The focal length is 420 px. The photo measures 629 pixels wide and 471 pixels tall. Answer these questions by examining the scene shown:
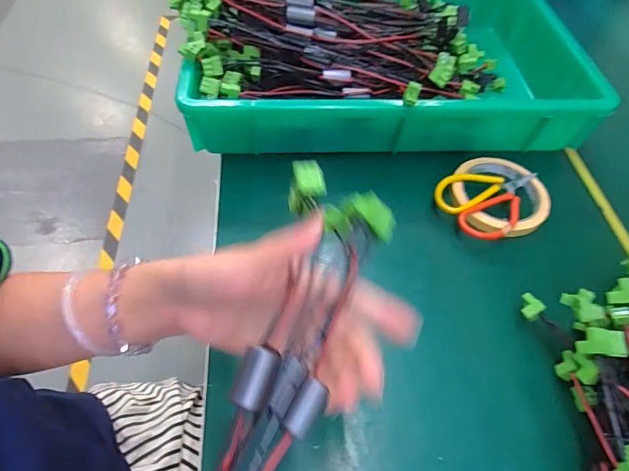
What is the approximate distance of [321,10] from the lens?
439mm

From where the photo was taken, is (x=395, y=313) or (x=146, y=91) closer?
(x=395, y=313)

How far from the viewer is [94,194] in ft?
4.991

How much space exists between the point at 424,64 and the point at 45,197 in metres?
1.515

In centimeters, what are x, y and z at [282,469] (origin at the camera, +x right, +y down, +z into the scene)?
(-2.2, 15.8, 28.3)

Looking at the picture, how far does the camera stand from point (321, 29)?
0.425 m

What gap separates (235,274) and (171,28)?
2649 millimetres

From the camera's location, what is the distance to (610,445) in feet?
0.895

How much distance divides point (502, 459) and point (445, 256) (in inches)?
6.95

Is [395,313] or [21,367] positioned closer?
[395,313]

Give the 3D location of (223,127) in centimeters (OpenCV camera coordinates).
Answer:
(-8.9, -10.6, 40.8)

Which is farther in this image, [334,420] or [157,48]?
[157,48]

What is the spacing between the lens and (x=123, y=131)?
5.844 ft

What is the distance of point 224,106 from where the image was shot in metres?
0.387

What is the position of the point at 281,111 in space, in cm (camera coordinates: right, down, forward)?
(-3.1, -11.7, 39.2)

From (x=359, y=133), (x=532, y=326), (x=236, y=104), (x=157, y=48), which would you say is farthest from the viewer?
(x=157, y=48)

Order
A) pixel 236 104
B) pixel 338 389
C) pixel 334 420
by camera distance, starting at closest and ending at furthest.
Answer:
pixel 338 389 < pixel 334 420 < pixel 236 104

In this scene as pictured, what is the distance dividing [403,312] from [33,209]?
1629 mm

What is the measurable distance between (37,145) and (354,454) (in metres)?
1.825

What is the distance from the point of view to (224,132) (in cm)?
41.6

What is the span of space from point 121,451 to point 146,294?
0.781 ft

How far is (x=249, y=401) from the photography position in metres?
0.194

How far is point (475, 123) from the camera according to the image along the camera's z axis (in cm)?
42.1
